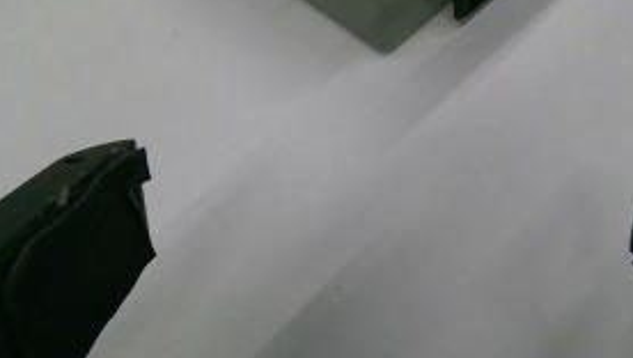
Operator: What's the camera depth reading for the point at (x=560, y=260)? (Unit: inches) Digits only.
Robot: 4.6
Operator: depth from camera for the point at (x=485, y=113)
(Unit: inches) Digits only.
Robot: 5.5
Operator: What is the depth value of the point at (x=386, y=35)? (Unit: inches) Digits only.
Robot: 5.9
